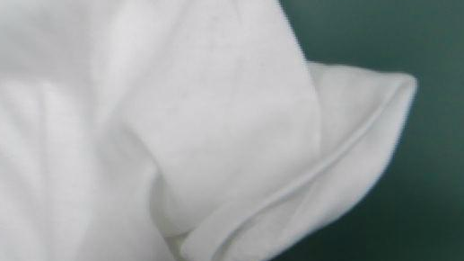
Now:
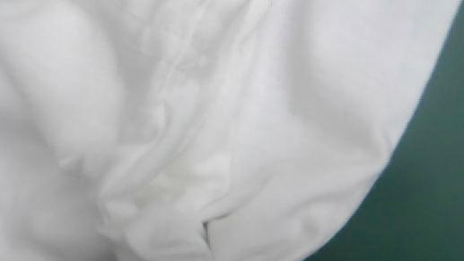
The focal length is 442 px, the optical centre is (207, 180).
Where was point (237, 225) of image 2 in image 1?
out of view
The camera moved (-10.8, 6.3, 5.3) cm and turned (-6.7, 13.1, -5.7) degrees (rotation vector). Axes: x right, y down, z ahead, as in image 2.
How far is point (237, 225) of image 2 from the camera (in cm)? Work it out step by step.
In image 1: out of view, so can't triangulate
Depth by eye ≈ 12.2 cm
